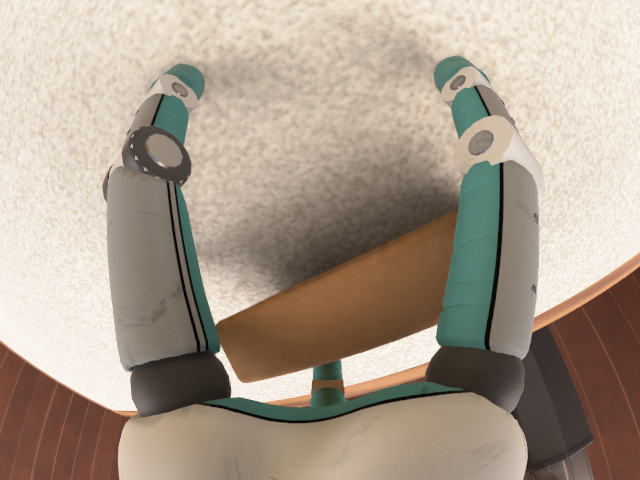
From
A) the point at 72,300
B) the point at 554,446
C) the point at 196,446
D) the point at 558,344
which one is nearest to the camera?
the point at 196,446

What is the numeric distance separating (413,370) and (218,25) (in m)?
0.37

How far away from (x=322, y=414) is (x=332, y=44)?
0.12 m

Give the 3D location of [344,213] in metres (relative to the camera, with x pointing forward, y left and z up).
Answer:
(0.158, -0.013, 0.015)

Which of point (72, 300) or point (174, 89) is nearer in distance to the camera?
point (174, 89)

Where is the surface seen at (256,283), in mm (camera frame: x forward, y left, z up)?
(194, 43, -30)

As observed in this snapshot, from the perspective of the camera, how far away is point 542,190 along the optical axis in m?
0.15

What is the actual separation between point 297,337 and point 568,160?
192mm

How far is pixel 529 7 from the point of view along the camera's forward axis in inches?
3.13

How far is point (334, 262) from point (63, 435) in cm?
197.3

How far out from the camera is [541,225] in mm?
168

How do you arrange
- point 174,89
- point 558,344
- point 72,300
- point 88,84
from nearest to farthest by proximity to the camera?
point 174,89 < point 88,84 < point 72,300 < point 558,344

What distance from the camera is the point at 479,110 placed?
62 millimetres

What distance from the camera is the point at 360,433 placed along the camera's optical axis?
31 mm

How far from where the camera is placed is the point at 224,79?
0.356 ft

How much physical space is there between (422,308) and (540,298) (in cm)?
23.2

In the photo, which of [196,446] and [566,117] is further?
[566,117]

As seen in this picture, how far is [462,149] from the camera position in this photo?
0.06 m

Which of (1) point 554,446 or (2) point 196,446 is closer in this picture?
(2) point 196,446

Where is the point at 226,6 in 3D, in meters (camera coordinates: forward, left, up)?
(0.087, 0.038, 0.095)

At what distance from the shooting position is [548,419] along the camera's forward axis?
1.172 ft

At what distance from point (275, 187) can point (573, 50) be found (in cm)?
18.4

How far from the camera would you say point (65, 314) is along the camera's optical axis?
0.759ft
